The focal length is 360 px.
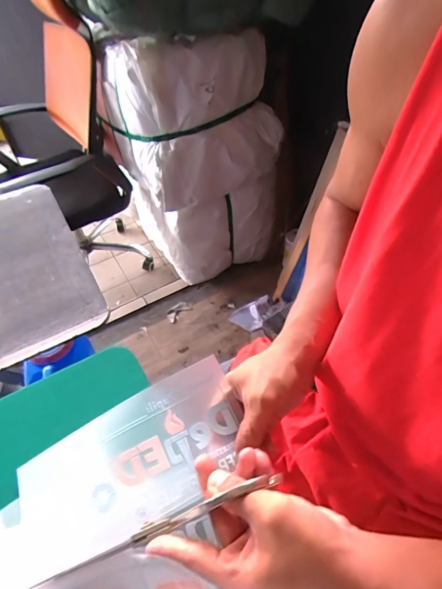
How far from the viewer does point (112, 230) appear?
1968 millimetres

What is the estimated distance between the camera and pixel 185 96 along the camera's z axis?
104.4 centimetres

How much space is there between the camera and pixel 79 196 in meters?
1.271

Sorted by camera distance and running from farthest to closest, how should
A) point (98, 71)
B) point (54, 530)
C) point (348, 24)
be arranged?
1. point (98, 71)
2. point (348, 24)
3. point (54, 530)

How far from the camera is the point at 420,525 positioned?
340mm

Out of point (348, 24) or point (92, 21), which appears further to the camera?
point (92, 21)

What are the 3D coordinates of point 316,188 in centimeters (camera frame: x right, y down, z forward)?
(33.7, -37.5, 125.8)

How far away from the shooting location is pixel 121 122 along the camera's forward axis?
4.193 feet

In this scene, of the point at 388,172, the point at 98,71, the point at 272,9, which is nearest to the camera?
the point at 388,172

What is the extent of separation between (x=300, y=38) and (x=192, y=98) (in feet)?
1.307

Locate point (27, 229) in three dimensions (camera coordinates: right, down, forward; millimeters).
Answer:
(-347, -117, 637)

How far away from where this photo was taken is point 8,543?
1.097ft

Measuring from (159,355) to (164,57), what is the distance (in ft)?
3.224

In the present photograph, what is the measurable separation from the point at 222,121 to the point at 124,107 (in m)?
0.321

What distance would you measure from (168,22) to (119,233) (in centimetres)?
121.9

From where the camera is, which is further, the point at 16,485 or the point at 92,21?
the point at 92,21

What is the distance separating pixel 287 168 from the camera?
1.430m

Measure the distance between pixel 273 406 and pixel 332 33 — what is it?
1.240 metres

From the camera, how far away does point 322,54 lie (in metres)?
1.154

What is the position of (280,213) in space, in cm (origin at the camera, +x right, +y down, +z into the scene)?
(26.1, -35.4, 155.3)

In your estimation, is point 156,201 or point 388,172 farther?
point 156,201

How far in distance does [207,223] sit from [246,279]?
0.343m

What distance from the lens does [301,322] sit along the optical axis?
38.1 cm
